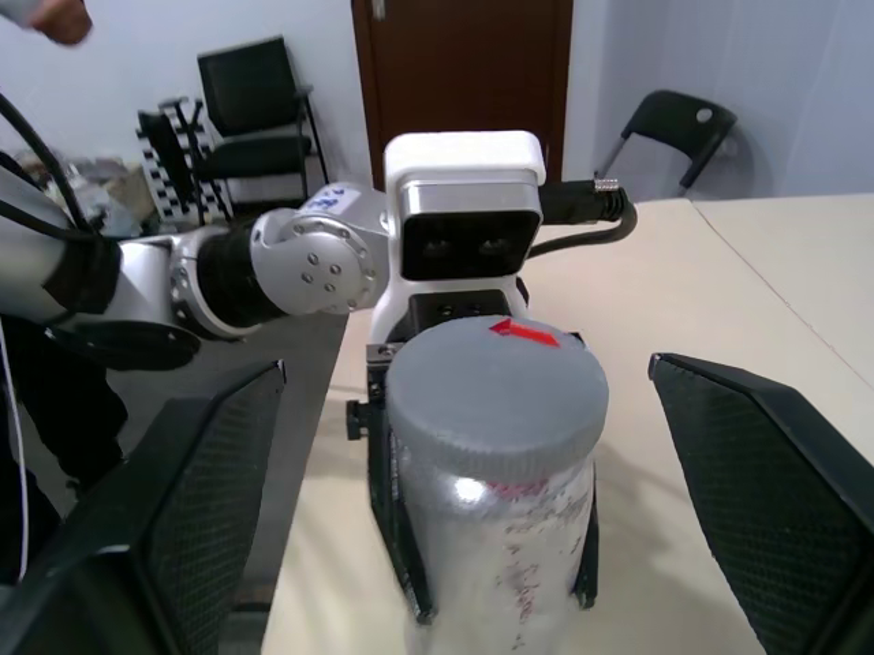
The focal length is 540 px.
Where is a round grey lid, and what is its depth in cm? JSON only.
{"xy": [496, 399], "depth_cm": 11.3}
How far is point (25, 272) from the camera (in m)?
0.26
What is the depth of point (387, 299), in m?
0.21
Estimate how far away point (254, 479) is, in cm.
8.6
